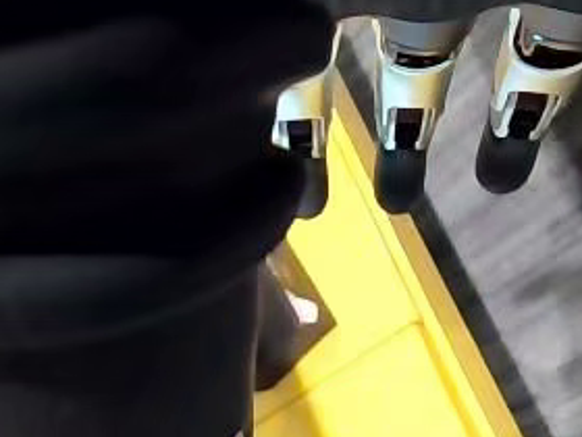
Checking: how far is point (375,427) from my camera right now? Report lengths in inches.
19.8 in

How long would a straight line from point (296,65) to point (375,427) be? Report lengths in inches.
19.1 in

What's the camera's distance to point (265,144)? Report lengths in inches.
2.4 in

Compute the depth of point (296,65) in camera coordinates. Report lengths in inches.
2.4 in

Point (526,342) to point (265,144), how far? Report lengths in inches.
25.3 in

